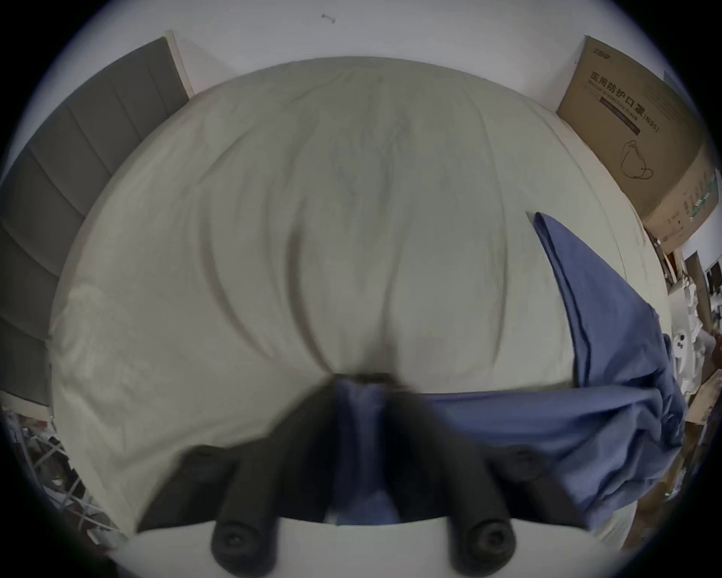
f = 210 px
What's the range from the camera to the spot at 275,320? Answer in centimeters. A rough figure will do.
Roughly 11 cm from the viewpoint.
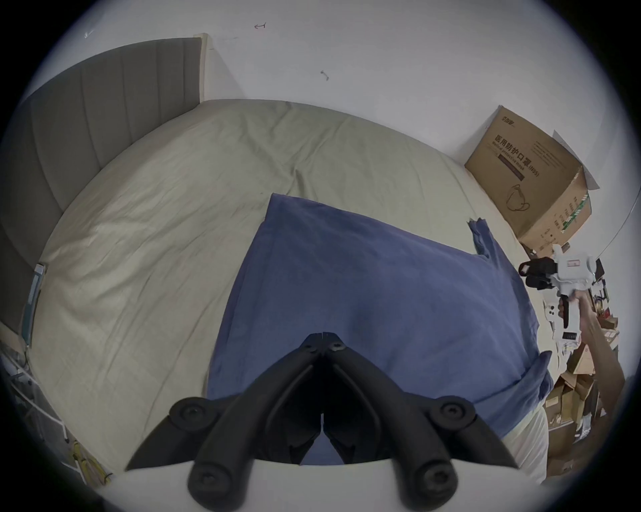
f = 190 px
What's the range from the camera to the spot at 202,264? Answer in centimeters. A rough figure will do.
Roughly 18 cm from the viewpoint.
